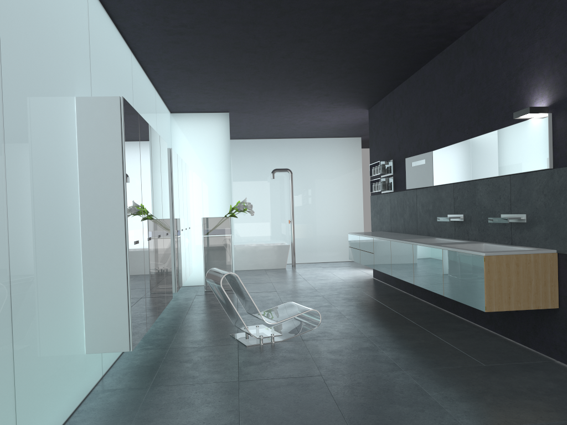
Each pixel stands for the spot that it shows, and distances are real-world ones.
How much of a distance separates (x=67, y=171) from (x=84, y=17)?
1.63m

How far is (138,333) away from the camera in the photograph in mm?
4552

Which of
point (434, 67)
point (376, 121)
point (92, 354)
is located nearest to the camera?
point (92, 354)

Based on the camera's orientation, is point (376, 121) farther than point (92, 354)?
Yes

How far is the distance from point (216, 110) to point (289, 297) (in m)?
4.45

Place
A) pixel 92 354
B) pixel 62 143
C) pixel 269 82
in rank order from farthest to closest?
pixel 269 82 → pixel 92 354 → pixel 62 143

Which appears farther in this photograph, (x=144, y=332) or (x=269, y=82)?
(x=269, y=82)

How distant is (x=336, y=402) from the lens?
3911mm

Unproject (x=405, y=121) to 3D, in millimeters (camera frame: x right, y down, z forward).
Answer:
(2163, -1803, 8696)

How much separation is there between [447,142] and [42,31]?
539 centimetres

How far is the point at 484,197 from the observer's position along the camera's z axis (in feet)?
19.7

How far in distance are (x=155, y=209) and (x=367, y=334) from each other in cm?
297

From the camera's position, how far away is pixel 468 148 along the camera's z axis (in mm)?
6317

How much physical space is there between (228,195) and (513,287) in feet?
23.3

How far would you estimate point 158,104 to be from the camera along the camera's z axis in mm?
8965

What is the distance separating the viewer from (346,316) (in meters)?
7.12

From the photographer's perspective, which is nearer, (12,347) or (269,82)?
(12,347)

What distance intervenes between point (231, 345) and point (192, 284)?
5.19m

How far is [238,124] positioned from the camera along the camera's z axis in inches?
481

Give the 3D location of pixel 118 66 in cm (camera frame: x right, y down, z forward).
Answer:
(-197, -186, 584)

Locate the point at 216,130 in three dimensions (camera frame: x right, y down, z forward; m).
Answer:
(-1.47, -2.03, 10.72)

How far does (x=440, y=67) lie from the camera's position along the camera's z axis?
23.5ft

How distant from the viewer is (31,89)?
3281mm
